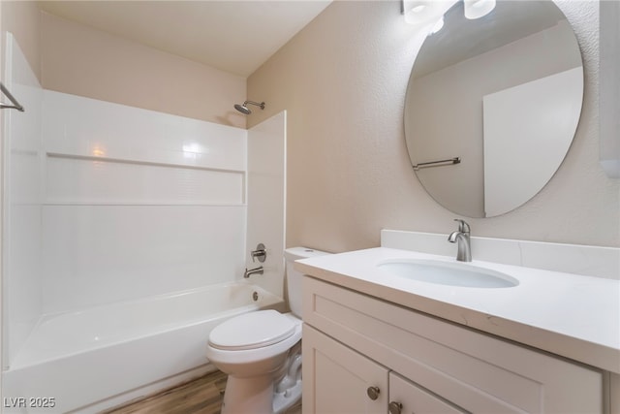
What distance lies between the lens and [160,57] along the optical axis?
2.09 meters

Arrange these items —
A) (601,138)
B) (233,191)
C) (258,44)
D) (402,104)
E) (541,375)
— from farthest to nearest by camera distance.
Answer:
(233,191) → (258,44) → (402,104) → (601,138) → (541,375)

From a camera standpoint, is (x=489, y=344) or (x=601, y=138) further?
(x=601, y=138)

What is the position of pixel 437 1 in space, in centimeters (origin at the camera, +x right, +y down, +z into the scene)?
(53, -85, 104)

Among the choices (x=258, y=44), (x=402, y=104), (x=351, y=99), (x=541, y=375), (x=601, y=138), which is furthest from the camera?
(x=258, y=44)

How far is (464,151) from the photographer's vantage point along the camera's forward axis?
39.1 inches

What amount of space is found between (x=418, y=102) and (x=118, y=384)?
209 centimetres

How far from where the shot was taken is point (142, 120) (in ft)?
6.44

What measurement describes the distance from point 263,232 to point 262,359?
1184mm

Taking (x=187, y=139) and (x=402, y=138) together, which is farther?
(x=187, y=139)

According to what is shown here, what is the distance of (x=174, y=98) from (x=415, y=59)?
1.96 meters

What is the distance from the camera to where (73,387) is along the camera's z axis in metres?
1.23

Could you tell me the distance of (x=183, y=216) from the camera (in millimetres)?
2139

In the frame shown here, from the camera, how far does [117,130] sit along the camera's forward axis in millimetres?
1875

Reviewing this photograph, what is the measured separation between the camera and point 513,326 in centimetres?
42

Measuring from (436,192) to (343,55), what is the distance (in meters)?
0.98

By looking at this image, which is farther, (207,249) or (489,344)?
(207,249)

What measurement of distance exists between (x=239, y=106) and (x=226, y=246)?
4.18ft

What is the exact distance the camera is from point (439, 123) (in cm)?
106

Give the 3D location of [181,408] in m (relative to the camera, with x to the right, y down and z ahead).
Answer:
(-0.70, 1.09, 1.35)

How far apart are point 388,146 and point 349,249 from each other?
1.97ft

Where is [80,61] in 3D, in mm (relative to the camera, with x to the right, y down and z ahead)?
(-1657, -1051, 1804)

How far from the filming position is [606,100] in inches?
23.7
